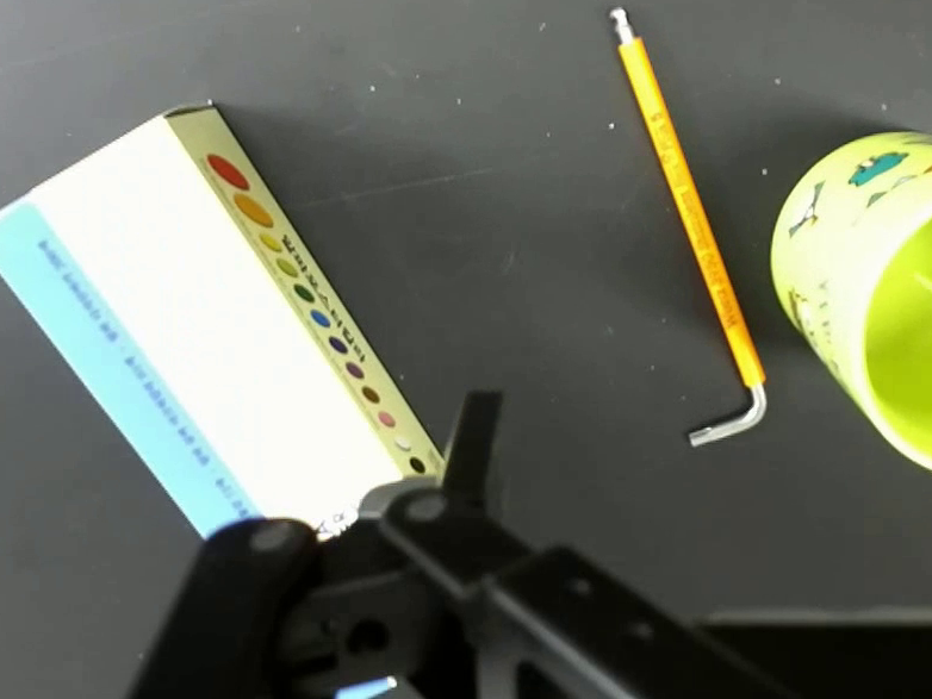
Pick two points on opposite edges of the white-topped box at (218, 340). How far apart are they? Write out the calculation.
Actual size ≈ 8.3 cm
Edge pixels: (106, 413), (322, 274)
Apparent size = √((322 - 106)² + (413 - 274)²) = 257 px
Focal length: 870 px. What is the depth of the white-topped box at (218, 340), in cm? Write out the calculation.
Distance from the camera = focal length × actual size / apparent size = 870 × 8.3 / 257 = 28.1 cm
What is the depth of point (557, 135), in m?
0.303
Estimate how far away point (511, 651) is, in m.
0.092
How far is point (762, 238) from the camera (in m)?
0.317
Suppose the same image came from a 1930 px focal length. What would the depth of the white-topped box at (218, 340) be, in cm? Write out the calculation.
Distance from the camera = focal length × actual size / apparent size = 1930 × 8.3 / 257 = 62.3 cm
